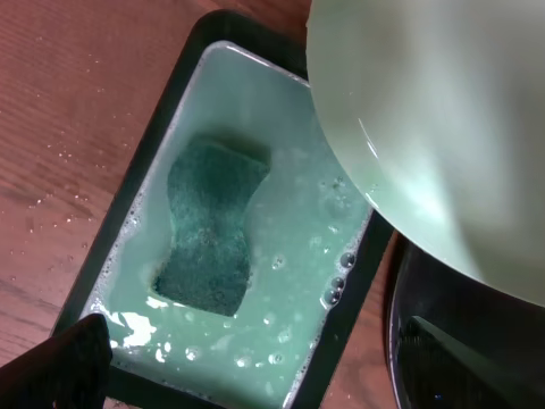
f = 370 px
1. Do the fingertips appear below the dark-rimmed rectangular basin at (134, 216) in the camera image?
yes
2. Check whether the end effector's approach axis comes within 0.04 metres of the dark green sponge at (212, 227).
no
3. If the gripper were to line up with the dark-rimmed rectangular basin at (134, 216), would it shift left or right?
left
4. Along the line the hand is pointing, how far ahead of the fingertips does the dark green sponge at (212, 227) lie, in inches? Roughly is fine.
approx. 7 inches
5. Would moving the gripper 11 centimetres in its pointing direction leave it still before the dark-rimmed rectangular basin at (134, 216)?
yes
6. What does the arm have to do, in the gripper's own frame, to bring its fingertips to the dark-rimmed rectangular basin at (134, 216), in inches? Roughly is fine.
left: 3 inches / down: 2 inches / forward: 7 inches
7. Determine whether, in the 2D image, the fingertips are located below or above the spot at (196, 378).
above
